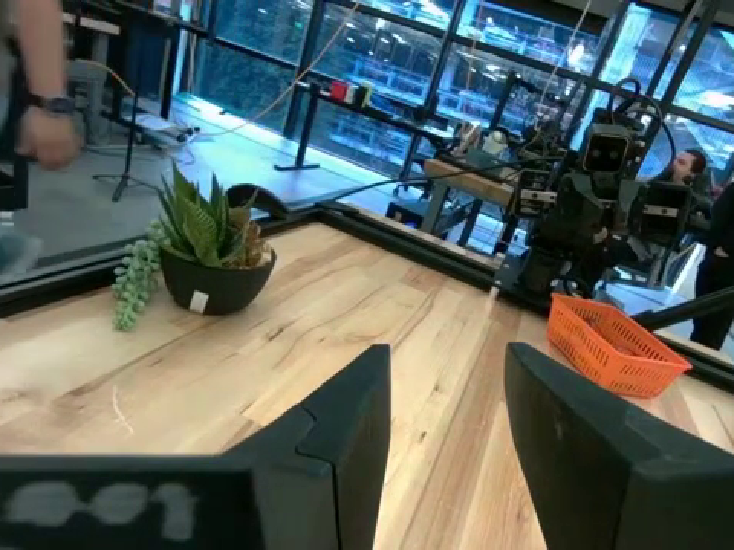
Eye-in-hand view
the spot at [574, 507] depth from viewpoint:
0.07m.
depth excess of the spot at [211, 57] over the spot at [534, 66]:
0.88m.
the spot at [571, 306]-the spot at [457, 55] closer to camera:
The spot at [571, 306].
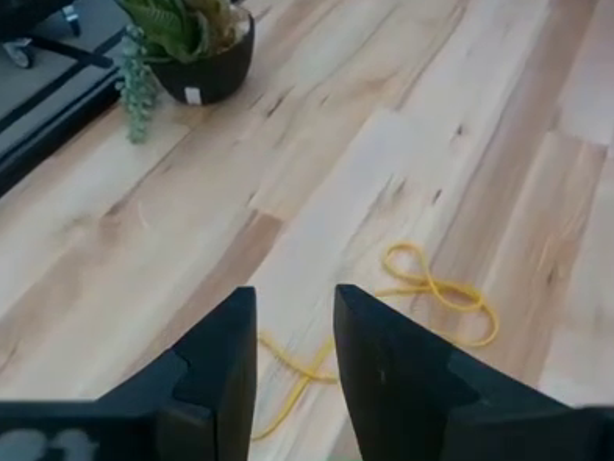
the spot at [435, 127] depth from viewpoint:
0.42m.
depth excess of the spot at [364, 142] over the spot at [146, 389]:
0.35m.
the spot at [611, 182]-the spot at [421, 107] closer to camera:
The spot at [611, 182].
